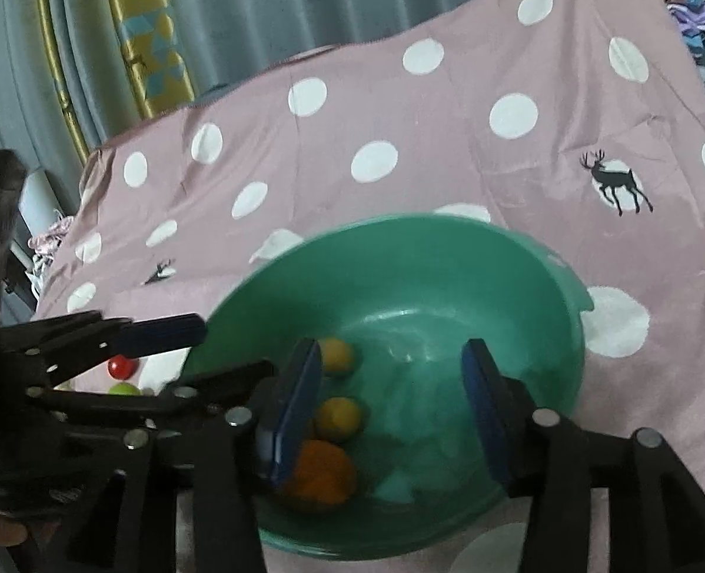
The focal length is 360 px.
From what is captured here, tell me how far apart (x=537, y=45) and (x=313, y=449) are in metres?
0.528

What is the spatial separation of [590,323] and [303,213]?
35.7 centimetres

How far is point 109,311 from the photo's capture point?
1.258 ft

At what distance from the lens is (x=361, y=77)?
508 millimetres

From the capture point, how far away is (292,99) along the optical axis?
538 millimetres

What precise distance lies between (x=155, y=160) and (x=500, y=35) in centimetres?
64.8

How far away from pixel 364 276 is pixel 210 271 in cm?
24.8

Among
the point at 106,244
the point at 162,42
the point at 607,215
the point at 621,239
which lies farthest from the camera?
the point at 162,42

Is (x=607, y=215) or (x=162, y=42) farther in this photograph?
(x=162, y=42)

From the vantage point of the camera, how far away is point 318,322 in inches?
10.58

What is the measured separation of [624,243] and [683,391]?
0.546 feet

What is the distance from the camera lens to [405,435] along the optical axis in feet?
0.653

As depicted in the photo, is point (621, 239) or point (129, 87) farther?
point (129, 87)

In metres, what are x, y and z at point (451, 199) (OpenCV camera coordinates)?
(0.110, -0.097, 0.385)

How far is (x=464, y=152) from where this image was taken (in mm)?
421

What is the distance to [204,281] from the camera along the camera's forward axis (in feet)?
1.165

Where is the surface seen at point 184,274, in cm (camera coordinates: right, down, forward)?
(-22.3, -1.2, 44.2)

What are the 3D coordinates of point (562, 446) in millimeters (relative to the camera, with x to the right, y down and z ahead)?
(43, 35, 62)

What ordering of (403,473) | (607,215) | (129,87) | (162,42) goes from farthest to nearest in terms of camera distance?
(129,87) → (162,42) → (607,215) → (403,473)

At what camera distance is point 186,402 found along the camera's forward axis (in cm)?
10.8

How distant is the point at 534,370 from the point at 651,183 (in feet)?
0.991

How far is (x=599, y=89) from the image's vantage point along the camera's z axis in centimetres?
31.6

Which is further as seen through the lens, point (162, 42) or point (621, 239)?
point (162, 42)
